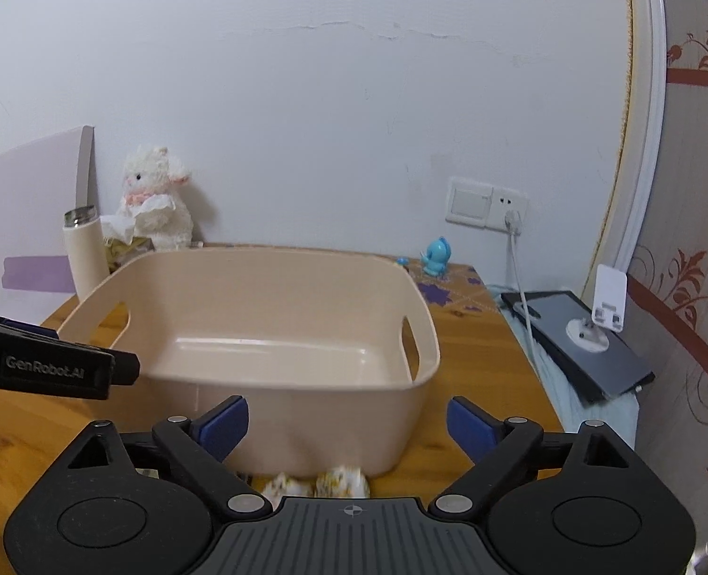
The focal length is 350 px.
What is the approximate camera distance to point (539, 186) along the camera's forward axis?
62.9 centimetres

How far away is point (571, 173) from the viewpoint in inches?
23.93

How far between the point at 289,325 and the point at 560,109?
2.129 ft

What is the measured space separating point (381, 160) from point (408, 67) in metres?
0.187

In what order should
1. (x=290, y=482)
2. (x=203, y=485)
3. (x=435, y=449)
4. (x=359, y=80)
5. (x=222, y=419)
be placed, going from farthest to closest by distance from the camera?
(x=359, y=80), (x=435, y=449), (x=290, y=482), (x=222, y=419), (x=203, y=485)

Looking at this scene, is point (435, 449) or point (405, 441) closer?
point (405, 441)

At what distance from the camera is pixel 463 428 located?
0.114m

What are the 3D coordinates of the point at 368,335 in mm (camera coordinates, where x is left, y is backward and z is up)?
(-16, -391, -54)

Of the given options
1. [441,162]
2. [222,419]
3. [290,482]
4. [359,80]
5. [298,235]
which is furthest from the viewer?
[298,235]

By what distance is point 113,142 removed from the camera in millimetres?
586

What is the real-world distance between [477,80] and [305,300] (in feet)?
1.681

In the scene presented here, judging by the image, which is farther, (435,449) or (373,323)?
(373,323)

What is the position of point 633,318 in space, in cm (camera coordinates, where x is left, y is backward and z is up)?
(-61.5, -59.5, -5.2)

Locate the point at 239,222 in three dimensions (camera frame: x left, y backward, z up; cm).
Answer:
(23.0, -67.8, 13.3)

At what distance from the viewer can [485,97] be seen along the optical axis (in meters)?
0.557

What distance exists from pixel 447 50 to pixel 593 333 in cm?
58.6

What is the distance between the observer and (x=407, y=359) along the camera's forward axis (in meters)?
0.310

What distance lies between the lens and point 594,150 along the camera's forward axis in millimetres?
580

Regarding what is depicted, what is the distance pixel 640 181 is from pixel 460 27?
496mm

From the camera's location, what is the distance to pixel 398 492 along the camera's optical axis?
0.806ft

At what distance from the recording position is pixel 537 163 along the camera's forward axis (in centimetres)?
60.7

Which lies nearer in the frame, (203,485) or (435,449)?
(203,485)

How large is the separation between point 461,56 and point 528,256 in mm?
434
